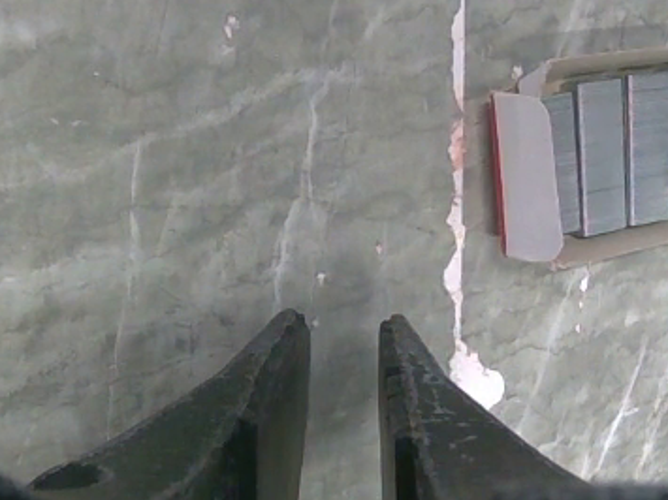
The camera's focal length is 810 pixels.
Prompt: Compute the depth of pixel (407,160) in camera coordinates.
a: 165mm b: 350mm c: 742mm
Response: a

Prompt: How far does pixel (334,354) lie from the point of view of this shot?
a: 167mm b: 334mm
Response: a

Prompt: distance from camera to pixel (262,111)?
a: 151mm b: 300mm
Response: a

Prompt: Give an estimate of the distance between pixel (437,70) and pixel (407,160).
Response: 19mm.

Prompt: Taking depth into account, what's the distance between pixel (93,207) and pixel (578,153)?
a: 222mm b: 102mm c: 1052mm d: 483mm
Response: b

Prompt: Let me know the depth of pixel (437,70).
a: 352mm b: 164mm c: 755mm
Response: b

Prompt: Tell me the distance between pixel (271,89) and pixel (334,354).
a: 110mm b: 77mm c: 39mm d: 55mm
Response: d

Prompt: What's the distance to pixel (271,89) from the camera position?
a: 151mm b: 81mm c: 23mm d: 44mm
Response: a

